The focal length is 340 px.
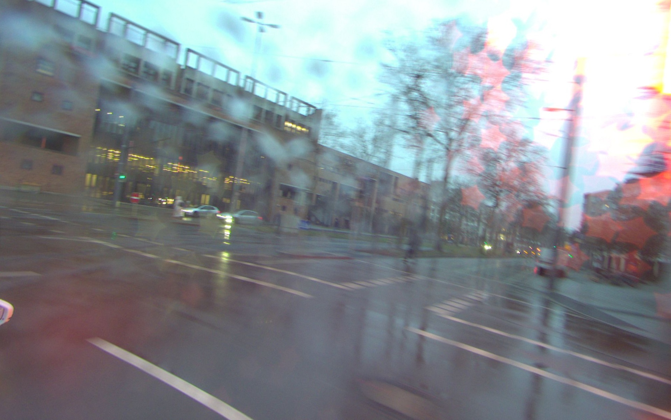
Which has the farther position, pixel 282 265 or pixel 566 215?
pixel 566 215

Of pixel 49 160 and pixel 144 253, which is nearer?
pixel 144 253

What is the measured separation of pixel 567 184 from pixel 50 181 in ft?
148

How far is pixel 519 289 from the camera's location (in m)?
14.7

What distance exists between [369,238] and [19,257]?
3639 cm

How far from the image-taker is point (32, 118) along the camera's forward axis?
112 feet

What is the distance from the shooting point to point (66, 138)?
125ft

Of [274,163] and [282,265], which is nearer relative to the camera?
[282,265]

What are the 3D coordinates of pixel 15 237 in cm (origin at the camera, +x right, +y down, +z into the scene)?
(-804, 45, 863)

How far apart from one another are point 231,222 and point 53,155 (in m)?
25.7

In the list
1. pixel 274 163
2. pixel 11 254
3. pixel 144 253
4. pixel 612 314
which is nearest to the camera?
pixel 11 254

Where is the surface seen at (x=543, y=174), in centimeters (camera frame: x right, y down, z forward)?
(2666, -559, 4440)

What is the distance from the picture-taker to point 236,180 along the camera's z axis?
933 inches

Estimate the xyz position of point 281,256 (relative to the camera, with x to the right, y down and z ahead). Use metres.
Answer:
(-2.10, 1.35, 13.13)

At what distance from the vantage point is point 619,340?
7.88 metres

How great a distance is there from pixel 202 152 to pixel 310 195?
17789 millimetres

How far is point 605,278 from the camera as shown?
24.3 meters

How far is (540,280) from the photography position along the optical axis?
66.2 feet

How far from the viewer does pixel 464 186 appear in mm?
72702

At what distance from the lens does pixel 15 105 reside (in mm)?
33347

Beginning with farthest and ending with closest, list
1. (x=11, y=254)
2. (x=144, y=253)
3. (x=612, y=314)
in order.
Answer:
(x=612, y=314), (x=144, y=253), (x=11, y=254)

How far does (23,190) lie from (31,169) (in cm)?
252

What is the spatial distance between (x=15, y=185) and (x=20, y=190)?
1.99ft
